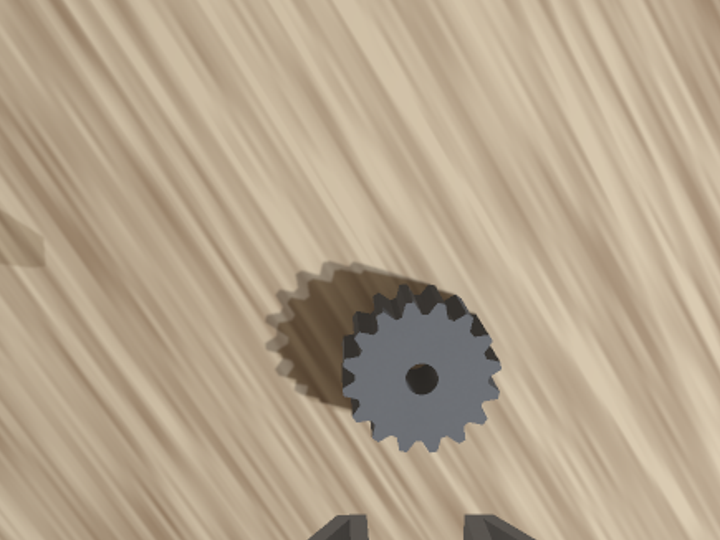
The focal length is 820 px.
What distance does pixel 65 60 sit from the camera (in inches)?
6.89

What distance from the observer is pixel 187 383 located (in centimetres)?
19.2

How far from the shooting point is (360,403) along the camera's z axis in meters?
0.176

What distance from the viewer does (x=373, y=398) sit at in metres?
0.176

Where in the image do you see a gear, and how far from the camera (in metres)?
(424, 388), 0.180 metres

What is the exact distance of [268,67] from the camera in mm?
177

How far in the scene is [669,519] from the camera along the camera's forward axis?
0.667 ft

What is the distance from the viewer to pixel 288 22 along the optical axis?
175 mm

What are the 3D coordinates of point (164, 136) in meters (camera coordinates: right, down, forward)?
(-0.043, -0.029, 0.179)

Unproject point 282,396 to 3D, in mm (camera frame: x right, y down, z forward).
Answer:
(-18, 30, 193)

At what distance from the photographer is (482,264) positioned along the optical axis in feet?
0.616
